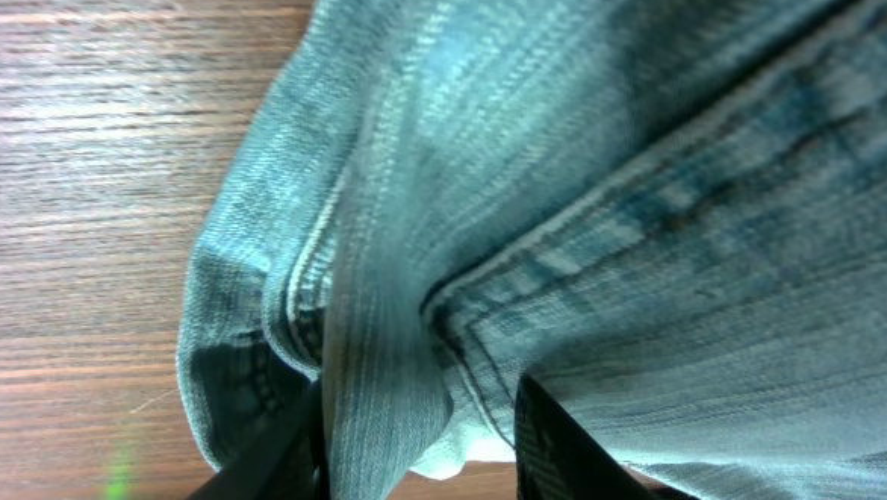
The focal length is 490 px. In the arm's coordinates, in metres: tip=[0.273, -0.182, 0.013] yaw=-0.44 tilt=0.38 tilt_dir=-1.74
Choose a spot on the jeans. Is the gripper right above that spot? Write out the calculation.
Jeans: at (569, 182)
Spot straight below the gripper: (418, 321)
Offset right in the picture ~ 0.026 m
Offset up in the picture ~ 0.039 m
Picture right, in the arm's axes = (cos(yaw), sin(yaw)) = (cos(-0.44), sin(-0.44)) = (0.905, -0.426)
Picture up, in the arm's axes = (-sin(yaw), cos(yaw)) = (0.426, 0.905)
Move = offset right * picture right + offset up * picture up = 0.026 * (0.905, -0.426) + 0.039 * (0.426, 0.905) = (0.040, 0.024) m
Target = tip + move = (0.273, -0.182) + (0.040, 0.024) = (0.313, -0.158) m
Distance to move = sqrt(0.040**2 + 0.024**2) = 0.047 m
Lined up (within 0.02 m)? 0.047 >= 0.02, so no
